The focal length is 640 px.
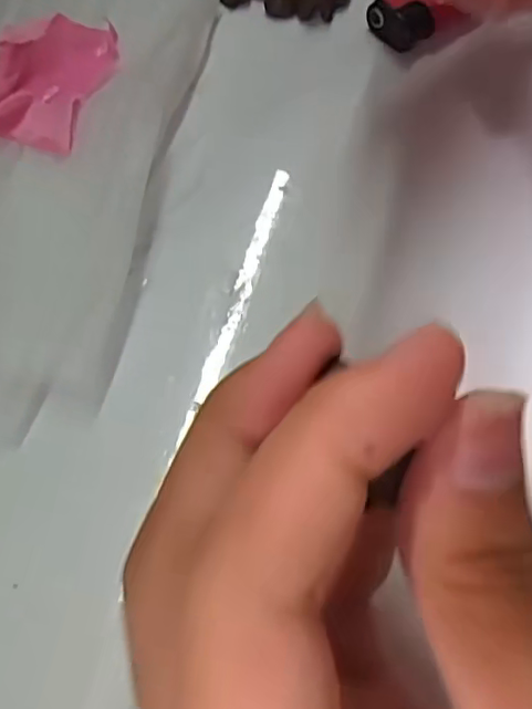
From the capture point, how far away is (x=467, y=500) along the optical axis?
0.09 m

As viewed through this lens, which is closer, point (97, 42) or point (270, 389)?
point (270, 389)

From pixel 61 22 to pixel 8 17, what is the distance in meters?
0.01

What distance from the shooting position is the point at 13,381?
143 mm

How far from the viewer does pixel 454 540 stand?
0.282 feet

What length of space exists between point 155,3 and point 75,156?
2.42 inches

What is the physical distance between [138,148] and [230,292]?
5.0cm

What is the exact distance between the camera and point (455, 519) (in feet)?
0.28

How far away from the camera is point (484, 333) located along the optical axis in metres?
0.17

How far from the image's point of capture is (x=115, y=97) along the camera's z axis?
0.18 metres

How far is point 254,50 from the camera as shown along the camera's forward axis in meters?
0.21

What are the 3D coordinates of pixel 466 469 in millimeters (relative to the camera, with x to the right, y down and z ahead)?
(27, 15, 87)

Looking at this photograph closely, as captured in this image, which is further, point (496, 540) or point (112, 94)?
point (112, 94)

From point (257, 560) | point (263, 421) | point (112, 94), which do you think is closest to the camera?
point (257, 560)

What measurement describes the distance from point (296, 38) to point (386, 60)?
0.099ft

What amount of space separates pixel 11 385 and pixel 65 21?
0.11 m

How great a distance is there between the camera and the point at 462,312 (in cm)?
17.1

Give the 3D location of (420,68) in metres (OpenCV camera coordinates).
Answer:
(0.048, -0.090, 0.201)

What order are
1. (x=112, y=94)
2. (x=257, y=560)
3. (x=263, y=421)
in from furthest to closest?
(x=112, y=94)
(x=263, y=421)
(x=257, y=560)

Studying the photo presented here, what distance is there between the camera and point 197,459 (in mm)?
100

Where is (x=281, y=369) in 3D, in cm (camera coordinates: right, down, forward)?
(0.2, 0.2, 10.0)

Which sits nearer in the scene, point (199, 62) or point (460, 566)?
point (460, 566)

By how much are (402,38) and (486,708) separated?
0.18 meters
